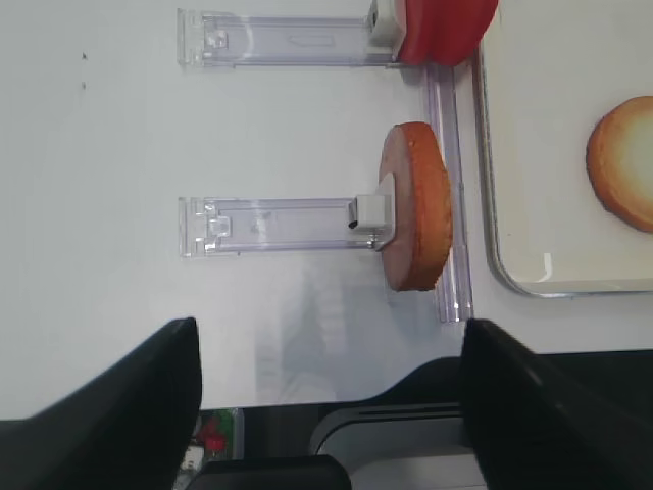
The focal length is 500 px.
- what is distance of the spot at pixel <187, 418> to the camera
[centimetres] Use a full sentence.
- In camera coordinates, the spot at pixel <187, 418> has a depth of 10.9 centimetres.
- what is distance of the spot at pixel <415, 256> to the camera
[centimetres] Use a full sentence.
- In camera coordinates, the spot at pixel <415, 256> has a depth of 24.2 centimetres.
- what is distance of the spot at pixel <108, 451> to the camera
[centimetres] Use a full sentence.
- In camera coordinates, the spot at pixel <108, 451> has a depth of 7.4 centimetres.
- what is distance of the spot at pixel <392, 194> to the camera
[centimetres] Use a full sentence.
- In camera coordinates, the spot at pixel <392, 194> has a depth of 27.7 centimetres.
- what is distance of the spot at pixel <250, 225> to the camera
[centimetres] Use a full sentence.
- In camera coordinates, the spot at pixel <250, 225> has a depth of 32.6 centimetres.
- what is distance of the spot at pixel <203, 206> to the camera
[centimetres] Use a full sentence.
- In camera coordinates, the spot at pixel <203, 206> has a depth of 32.5 centimetres.
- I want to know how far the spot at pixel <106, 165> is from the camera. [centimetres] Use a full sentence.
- From the viewpoint of this photo, the spot at pixel <106, 165> is 32.5 centimetres away.
